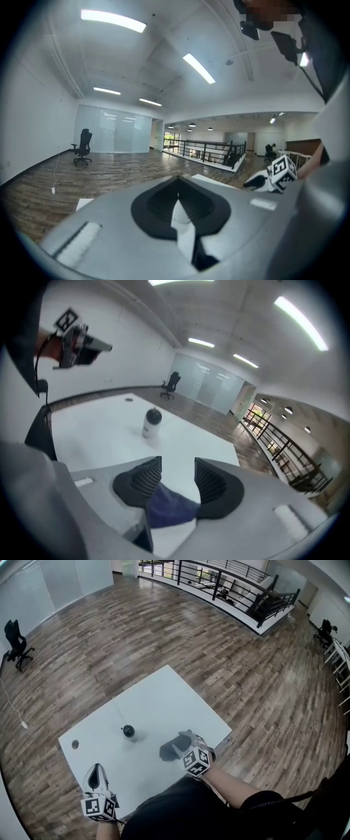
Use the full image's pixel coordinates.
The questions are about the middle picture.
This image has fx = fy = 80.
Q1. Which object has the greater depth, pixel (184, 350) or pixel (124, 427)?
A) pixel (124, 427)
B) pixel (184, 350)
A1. B

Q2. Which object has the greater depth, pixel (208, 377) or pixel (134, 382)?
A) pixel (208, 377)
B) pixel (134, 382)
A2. A

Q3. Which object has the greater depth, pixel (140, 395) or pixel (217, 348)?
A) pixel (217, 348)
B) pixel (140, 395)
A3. A

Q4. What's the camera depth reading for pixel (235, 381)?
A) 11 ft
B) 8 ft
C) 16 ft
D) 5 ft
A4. A

